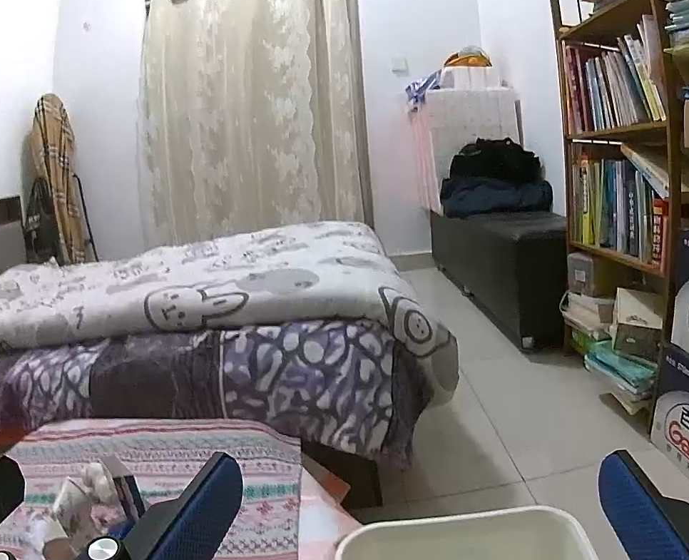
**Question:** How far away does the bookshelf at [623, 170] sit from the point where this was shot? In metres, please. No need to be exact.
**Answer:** That's 0.9 meters.

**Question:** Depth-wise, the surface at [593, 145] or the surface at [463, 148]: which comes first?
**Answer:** The surface at [593, 145], I think.

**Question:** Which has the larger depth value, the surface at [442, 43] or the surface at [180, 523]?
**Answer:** The surface at [442, 43] is more distant.

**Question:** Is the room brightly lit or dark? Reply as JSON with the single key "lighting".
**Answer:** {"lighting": "brightly lit"}

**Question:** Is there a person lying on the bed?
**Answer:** No, nobody is on it.

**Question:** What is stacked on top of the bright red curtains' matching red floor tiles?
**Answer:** The floor tiles are not red; they are a pale, light colour, and the curtains are cream.

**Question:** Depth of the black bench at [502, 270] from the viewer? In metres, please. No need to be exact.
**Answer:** About 1.4 meters from the camera.

